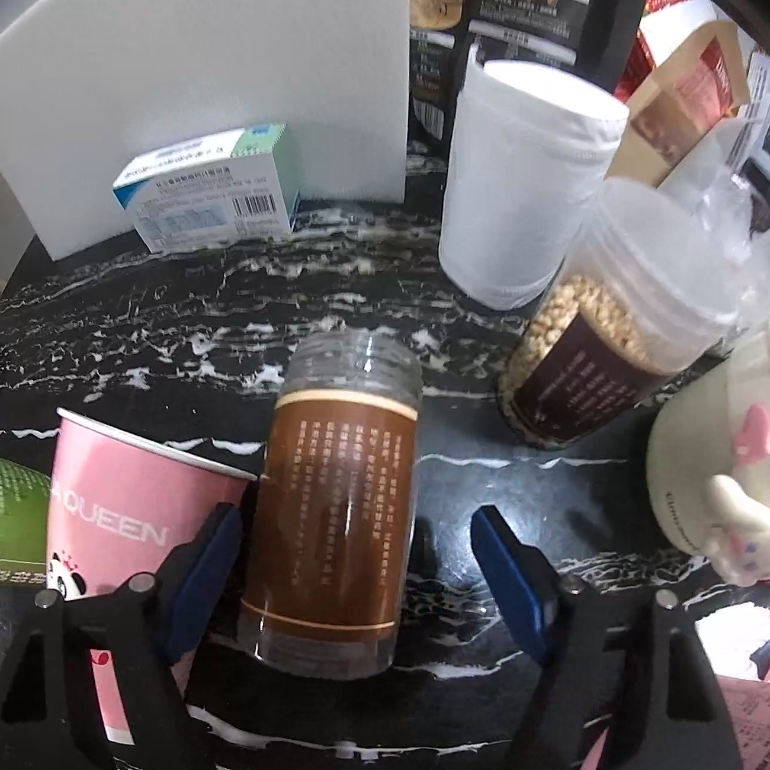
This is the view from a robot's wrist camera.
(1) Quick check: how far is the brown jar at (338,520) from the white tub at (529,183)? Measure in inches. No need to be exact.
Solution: They're about 6in apart.
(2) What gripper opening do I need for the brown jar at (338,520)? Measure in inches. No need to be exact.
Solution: That'd be about 2in.
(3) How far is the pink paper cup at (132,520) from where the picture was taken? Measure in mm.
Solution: Maybe 91mm.
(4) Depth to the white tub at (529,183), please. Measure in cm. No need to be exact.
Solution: Estimated at 12cm.
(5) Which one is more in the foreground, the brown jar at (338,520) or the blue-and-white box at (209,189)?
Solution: The brown jar, it seems.
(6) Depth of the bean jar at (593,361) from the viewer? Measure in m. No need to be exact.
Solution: Somewhere near 0.10m.
